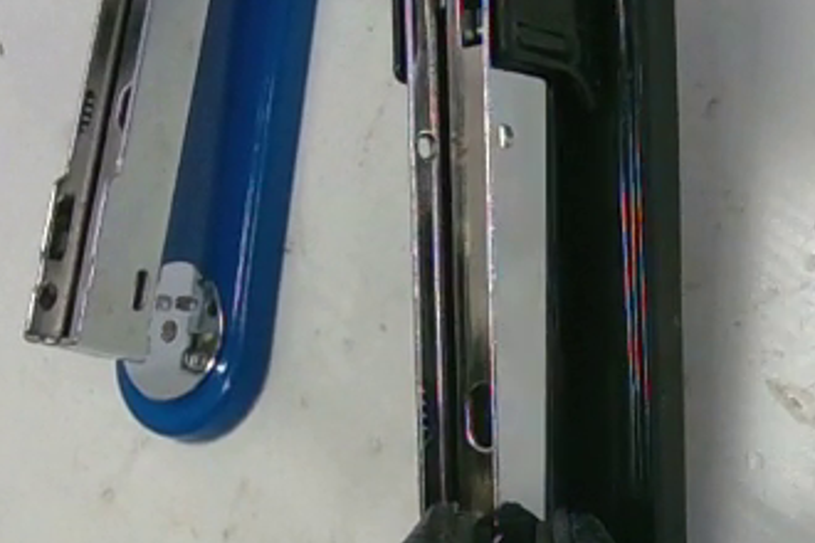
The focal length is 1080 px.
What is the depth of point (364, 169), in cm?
20.9
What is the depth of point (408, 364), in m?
0.199
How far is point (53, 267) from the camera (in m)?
0.196
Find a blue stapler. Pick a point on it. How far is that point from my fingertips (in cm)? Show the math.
Where the fingertips would meet: pixel (513, 530), depth ≈ 14.9 cm
Blue stapler: pixel (169, 213), depth ≈ 20.5 cm
Ahead = object depth - fingertip depth = 20.5 - 14.9 = 5.6 cm
Right of the fingertips ≈ -6.7 cm
Down from the fingertips ≈ -5.4 cm
Distance = √(ahead² + right² + down²) = √(5.6² + (-6.7)² + (-5.4)²) = 10.3 cm
